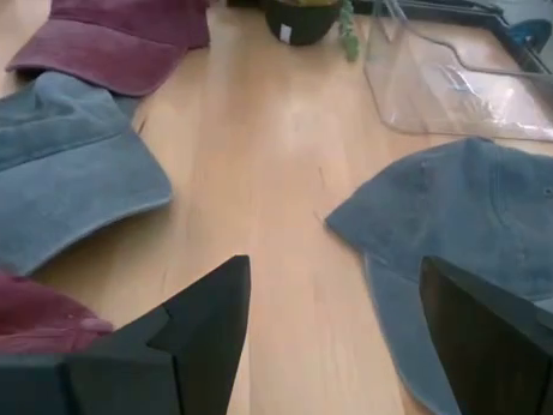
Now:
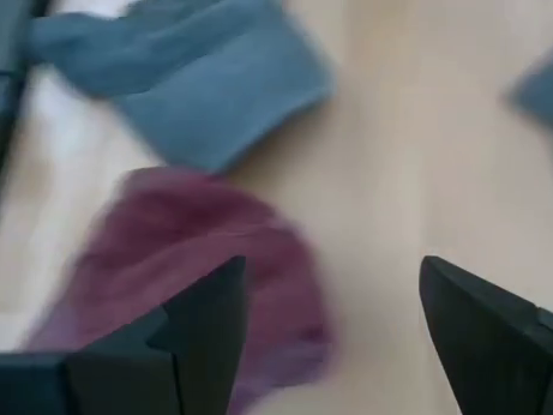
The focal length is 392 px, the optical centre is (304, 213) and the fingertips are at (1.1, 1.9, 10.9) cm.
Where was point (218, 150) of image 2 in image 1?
[37, 248]
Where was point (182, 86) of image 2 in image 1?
[6, 184]
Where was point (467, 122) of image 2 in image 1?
[290, 240]
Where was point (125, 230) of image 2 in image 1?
out of view
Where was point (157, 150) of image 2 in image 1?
out of view
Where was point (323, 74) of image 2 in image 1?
[167, 185]
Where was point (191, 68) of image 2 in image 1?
[21, 168]
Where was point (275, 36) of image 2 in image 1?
[125, 148]
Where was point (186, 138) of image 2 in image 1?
out of view
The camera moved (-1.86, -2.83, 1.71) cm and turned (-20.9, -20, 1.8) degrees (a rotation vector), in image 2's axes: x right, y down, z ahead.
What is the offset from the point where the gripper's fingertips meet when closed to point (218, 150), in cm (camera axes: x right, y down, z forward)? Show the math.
Same point in image 1: (37, 248)
Lens distortion: small
Corrected for the turn = (37, 248) rotated by (20.9, 20, -1.8) degrees = (200, 112)
Shift in y = 112 - 150 = -38 px
Pixels from centre = 112 - 213 = -101 px
Depth = (focal length · move down - pixels from centre · move ahead) / shift = (392 · (-2.83) - (-101) · 1.71) / (-38) = (-1109.36 - (-172.71)) / (-38) = -936.65 / (-38) = 24.6 cm
Right of the camera = (x - centre x) · depth / focal length = (218 - 304) · 24.6 / 392 = -5.4 cm
Down from the camera = (y - centre y) · depth / focal length = (150 - 213) · 24.6 / 392 = -4.0 cm
Offset = (right, down, depth) - fingertips = (-5.4, -4.0, 24.6) - (1.1, 1.9, 10.9) = (-6.5, -5.9, 13.7) cm
If I closed now, would that point be between the fingertips? no
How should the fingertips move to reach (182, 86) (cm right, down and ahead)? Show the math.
Same point in image 1: (6, 184)
Lens distortion: small
Corrected for the turn = (6, 184) rotated by (20.9, 20, -1.8) degrees = (165, 54)
Shift in y = 54 - 86 = -32 px
Pixels from centre = 54 - 213 = -159 px
Depth = (focal length · move down - pixels from centre · move ahead) / shift = (392 · (-2.83) - (-159) · 1.71) / (-32) = (-1109.36 - (-271.89)) / (-32) = -837.47 / (-32) = 26.2 cm
Right of the camera = (x - centre x) · depth / focal length = (182 - 304) · 26.2 / 392 = -8.2 cm
Down from the camera = (y - centre y) · depth / focal length = (86 - 213) · 26.2 / 392 = -8.5 cm
Offset = (right, down, depth) - fingertips = (-8.2, -8.5, 26.2) - (1.1, 1.9, 10.9) = (-9.3, -10.4, 15.3) cm
If I closed now, would that point be between the fingertips? no
